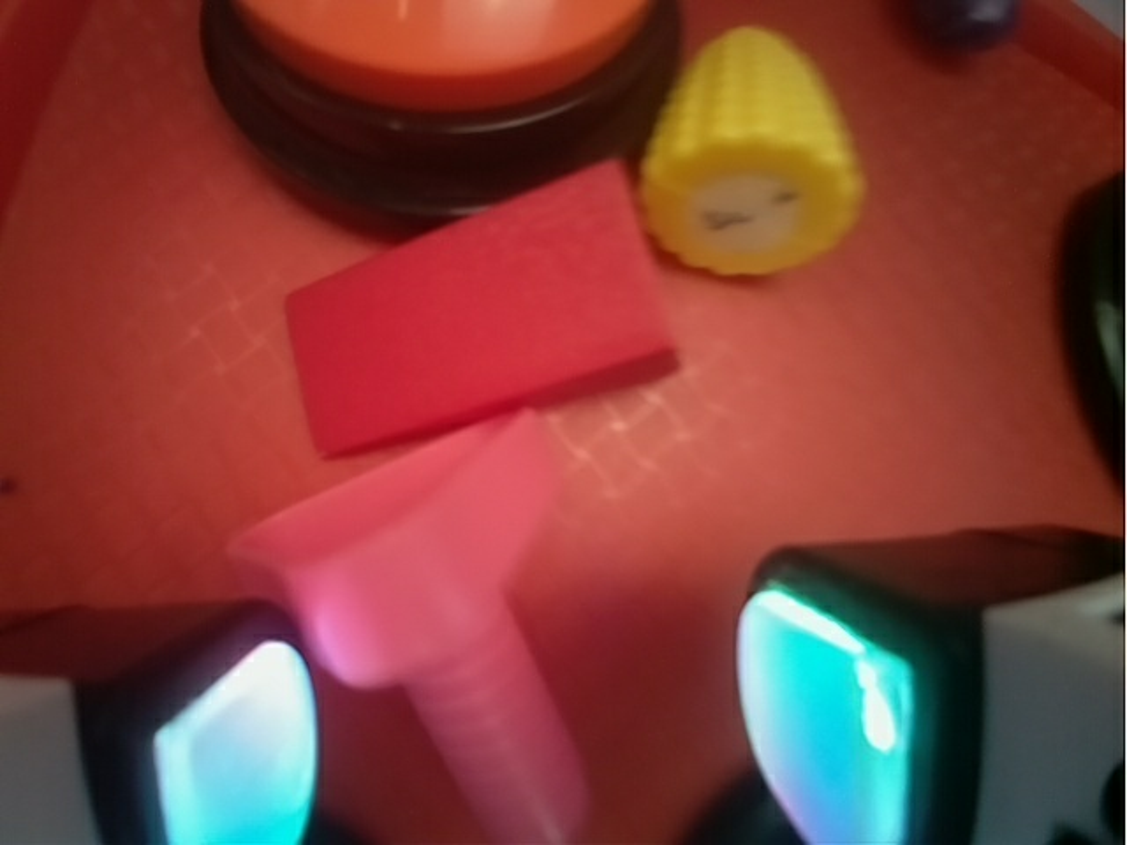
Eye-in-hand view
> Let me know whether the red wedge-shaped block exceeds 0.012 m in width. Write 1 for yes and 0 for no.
1
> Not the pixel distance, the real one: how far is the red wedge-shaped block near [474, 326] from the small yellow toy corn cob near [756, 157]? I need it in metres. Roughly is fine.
0.05 m
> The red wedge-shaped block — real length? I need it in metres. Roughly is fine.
0.06 m
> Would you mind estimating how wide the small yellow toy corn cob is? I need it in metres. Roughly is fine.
0.03 m
